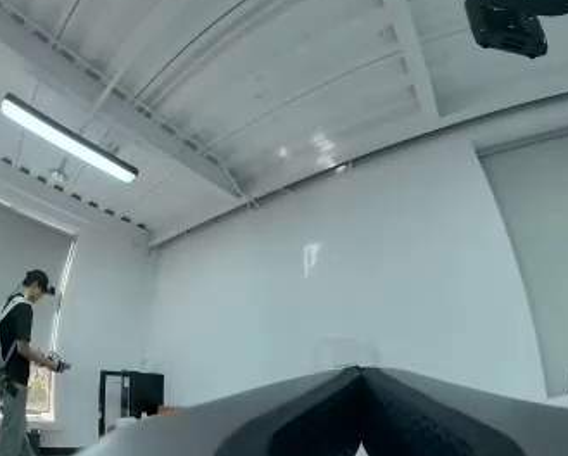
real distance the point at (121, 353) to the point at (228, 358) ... 176 cm
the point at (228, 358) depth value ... 222 cm
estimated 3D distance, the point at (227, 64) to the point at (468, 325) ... 225 cm
